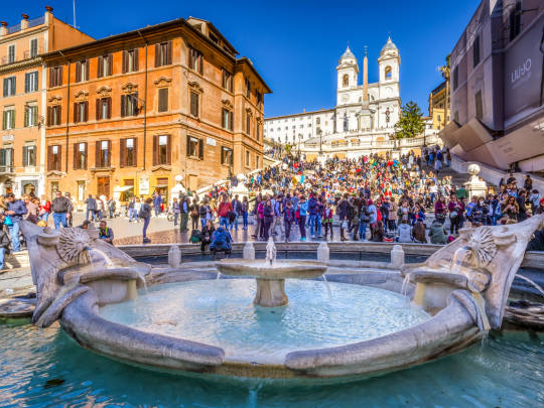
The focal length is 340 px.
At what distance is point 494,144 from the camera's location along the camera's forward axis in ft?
70.9

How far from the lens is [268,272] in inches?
171

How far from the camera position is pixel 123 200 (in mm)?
27334

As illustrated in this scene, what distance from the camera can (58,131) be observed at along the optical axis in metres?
31.5

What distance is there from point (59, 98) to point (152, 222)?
20.8 metres

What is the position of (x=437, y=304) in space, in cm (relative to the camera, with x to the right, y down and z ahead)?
(225, 136, 451)

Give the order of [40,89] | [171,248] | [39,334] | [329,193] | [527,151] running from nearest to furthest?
[39,334] → [171,248] → [527,151] → [329,193] → [40,89]

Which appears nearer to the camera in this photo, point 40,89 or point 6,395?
point 6,395

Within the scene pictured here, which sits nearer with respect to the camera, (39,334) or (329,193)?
(39,334)

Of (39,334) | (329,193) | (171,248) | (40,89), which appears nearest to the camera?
(39,334)

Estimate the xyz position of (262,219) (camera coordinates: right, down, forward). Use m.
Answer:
(-0.34, 0.55, 12.29)

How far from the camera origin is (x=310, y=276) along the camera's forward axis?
4.52 meters

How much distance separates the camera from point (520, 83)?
790 inches

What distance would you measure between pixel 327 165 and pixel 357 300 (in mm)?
37311

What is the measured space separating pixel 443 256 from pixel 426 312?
36.8 inches

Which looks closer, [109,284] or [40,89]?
[109,284]

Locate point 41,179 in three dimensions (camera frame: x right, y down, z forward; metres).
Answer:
(-21.34, -2.25, 32.16)

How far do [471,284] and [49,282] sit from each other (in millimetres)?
5091

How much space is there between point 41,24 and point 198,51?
17.3 metres

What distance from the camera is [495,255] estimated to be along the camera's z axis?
3952mm

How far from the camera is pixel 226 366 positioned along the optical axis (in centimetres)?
281

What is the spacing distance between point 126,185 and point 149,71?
31.1 feet

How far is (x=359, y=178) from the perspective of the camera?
97.7ft
